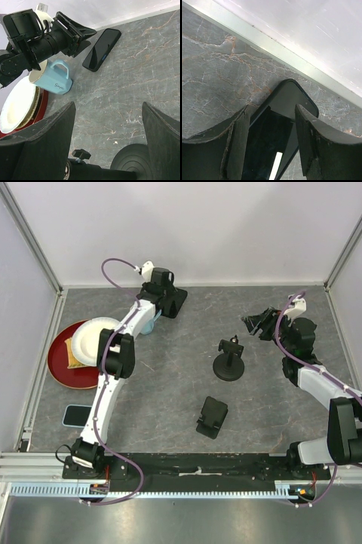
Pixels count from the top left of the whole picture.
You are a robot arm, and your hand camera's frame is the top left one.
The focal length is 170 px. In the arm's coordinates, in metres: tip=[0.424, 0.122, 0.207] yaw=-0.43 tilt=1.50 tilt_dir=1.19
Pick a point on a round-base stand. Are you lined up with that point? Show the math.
Round-base stand: at (133, 169)
Spot straight below the gripper: (171, 149)
Error right in the image: about -0.068 m
Error up in the image: about -0.027 m
Image right, in the arm's axes = (cos(yaw), sin(yaw)) = (cos(-0.43), sin(-0.43)) = (0.909, -0.417)
Image up, in the arm's axes = (-sin(yaw), cos(yaw)) = (0.417, 0.909)
Move = error right * image right + error up * image up = -0.068 * (0.909, -0.417) + (-0.027) * (0.417, 0.909) = (-0.073, 0.004) m
Target = tip + move = (0.424, 0.122) + (-0.073, 0.004) = (0.351, 0.126) m
Length of the move = sqrt((-0.073)^2 + 0.004^2) = 0.073 m
Lined up (within 0.02 m)? 0.073 >= 0.02, so no
